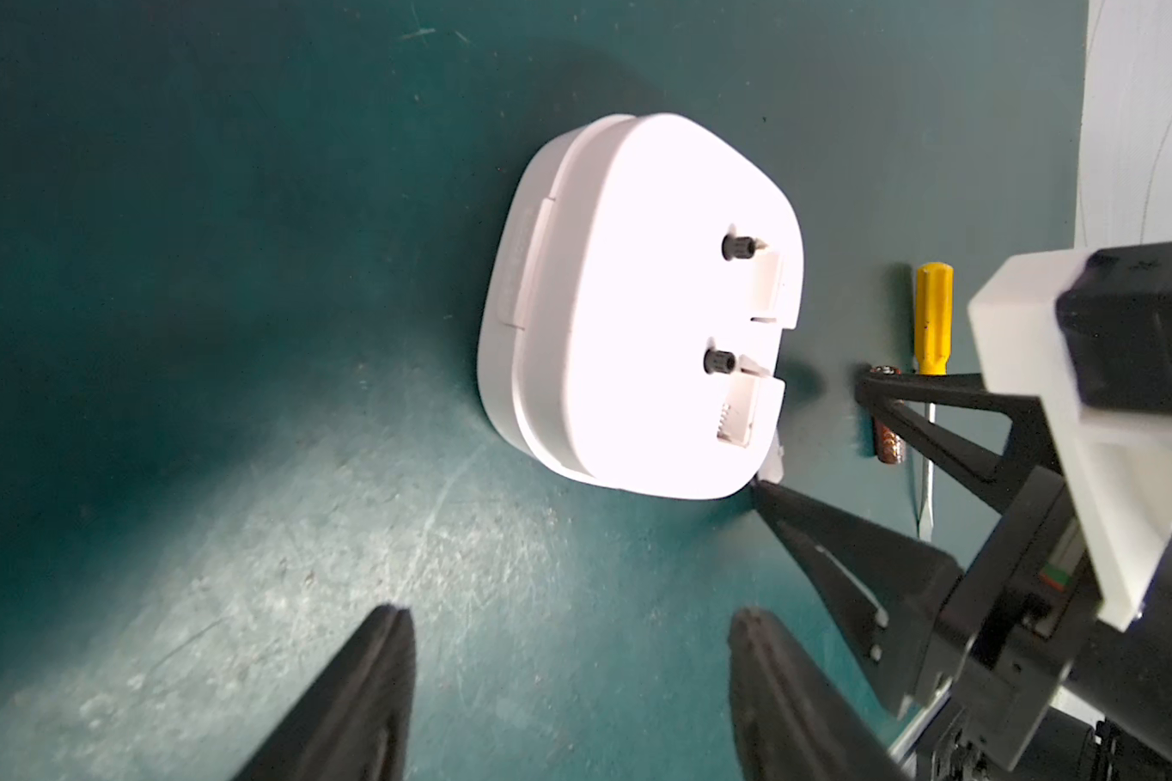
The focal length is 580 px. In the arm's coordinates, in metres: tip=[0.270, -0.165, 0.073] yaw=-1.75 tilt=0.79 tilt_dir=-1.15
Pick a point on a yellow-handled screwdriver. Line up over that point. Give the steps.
Yellow-handled screwdriver: pixel (933, 293)
Where the gripper would land: (413, 522)
Gap right in the picture ≈ 0.293 m
Gap up in the picture ≈ 0.049 m
Picture right, in the arm's axes = (cos(yaw), sin(yaw)) = (cos(-1.75), sin(-1.75)) = (-0.178, -0.984)
Picture up, in the arm's axes = (-sin(yaw), cos(yaw)) = (0.984, -0.178)
Move = gap right × picture right + gap up × picture up = 0.293 × (-0.178, -0.984) + 0.049 × (0.984, -0.178) = (-0.004, -0.297) m
New position = tip + move = (0.270, -0.165) + (-0.004, -0.297) = (0.266, -0.462) m
Distance to move = √((-0.004)² + (-0.297)²) = 0.297 m
Lined up before moving (within 0.02 m)? 0.297 ≥ 0.02, so no
